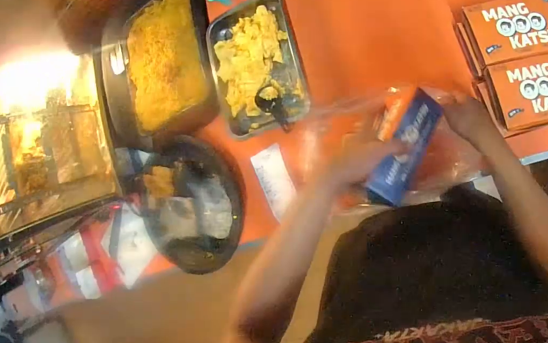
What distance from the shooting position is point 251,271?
40.5cm

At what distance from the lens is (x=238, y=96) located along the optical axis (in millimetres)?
749

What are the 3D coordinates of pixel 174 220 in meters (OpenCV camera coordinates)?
(-0.268, 0.117, 0.846)

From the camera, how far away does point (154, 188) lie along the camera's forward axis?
875 millimetres

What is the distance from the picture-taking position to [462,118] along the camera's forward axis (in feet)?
1.409

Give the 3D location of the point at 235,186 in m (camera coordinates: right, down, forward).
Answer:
(-0.088, 0.033, 0.750)

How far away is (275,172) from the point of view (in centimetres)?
76.5

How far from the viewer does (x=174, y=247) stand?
0.885 metres

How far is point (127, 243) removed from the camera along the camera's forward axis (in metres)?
1.043

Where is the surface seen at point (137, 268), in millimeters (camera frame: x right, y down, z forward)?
(-489, 303, 1042)

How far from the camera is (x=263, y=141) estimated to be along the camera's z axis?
75.2 centimetres

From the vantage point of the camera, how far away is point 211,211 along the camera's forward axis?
76.4 centimetres
